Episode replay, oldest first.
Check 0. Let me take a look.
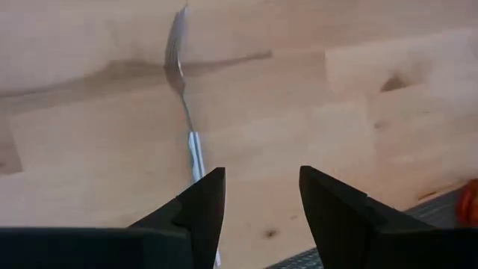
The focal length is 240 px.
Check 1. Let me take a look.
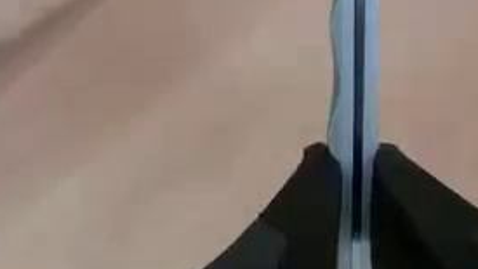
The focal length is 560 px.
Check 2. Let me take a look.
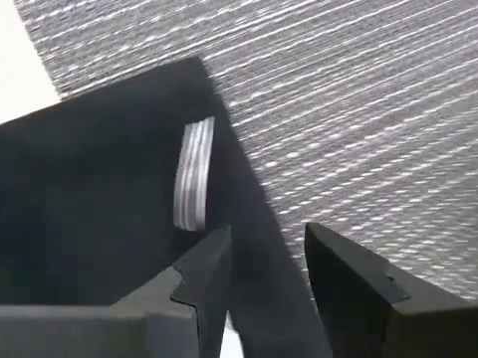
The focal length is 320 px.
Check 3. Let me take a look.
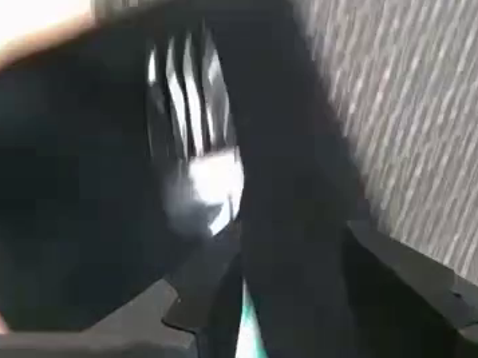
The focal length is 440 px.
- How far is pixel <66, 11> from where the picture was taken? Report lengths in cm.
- 13.3 centimetres.
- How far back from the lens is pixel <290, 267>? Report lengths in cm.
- 14.6 centimetres.
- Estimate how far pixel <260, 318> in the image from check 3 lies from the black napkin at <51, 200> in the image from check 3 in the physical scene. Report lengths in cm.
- 7.5 centimetres.
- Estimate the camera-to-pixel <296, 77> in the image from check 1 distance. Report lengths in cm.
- 21.6 centimetres.
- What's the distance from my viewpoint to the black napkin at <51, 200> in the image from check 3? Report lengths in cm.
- 13.1 centimetres.
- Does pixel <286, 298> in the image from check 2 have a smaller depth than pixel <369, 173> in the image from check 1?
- Nope.
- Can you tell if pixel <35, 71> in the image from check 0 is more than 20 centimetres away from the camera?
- Nope.
